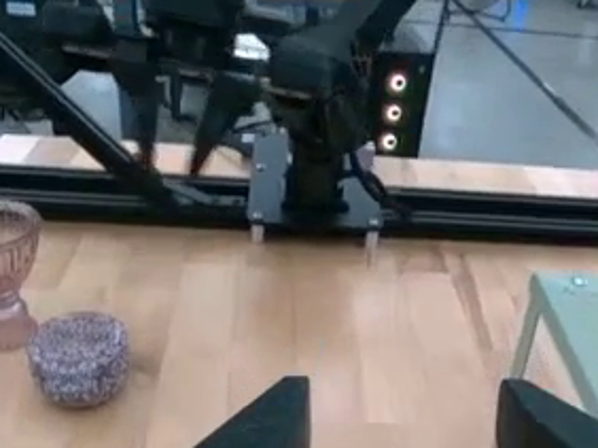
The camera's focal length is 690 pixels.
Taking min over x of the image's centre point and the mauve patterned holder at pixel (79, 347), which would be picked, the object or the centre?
The object
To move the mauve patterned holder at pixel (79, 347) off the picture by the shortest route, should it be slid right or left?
Left
